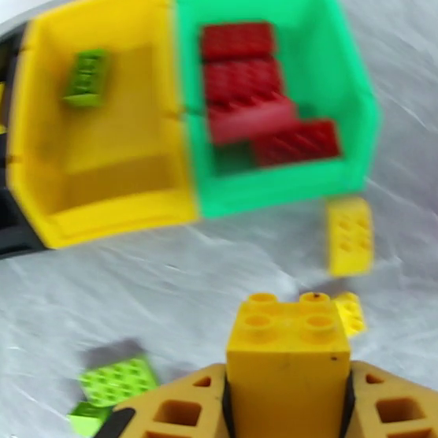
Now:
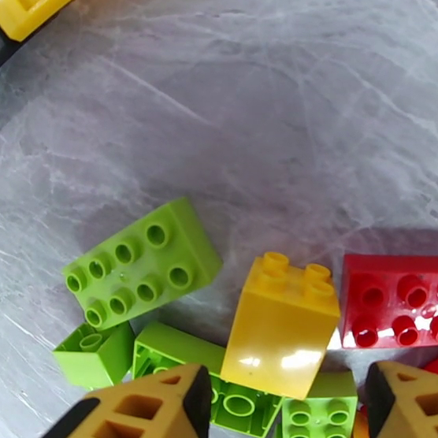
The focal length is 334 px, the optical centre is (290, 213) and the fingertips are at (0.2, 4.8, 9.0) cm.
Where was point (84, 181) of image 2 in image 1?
[89, 332]
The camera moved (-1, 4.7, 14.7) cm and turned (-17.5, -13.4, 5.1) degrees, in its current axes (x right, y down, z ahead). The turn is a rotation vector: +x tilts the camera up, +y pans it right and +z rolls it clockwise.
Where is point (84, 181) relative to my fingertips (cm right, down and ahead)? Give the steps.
Match in image 1: (89, 332)
Lens distortion: too large to triangulate
Estimated depth ~ 12.5 cm
Right of the camera ~ -9.1 cm
Down from the camera ~ -1.4 cm
From the fingertips = (right, down, depth) - fingertips = (-9.1, -1.4, 12.5) - (0.2, 4.8, 9.0) = (-9.3, -6.2, 3.5) cm
If I closed now, would that point be between the fingertips? no
